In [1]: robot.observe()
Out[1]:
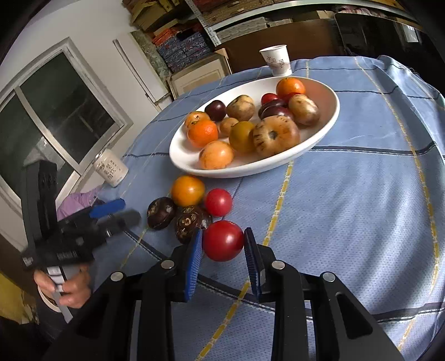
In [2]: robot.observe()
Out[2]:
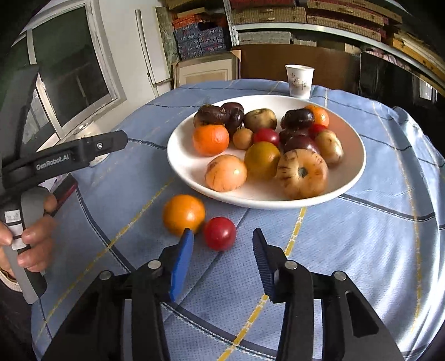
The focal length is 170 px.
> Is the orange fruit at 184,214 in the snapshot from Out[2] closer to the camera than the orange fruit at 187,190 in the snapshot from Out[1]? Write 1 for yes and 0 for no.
1
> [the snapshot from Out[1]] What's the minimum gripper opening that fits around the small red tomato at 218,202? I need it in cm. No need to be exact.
3 cm.
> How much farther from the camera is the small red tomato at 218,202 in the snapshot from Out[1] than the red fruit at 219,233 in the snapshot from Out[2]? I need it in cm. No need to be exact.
3 cm.
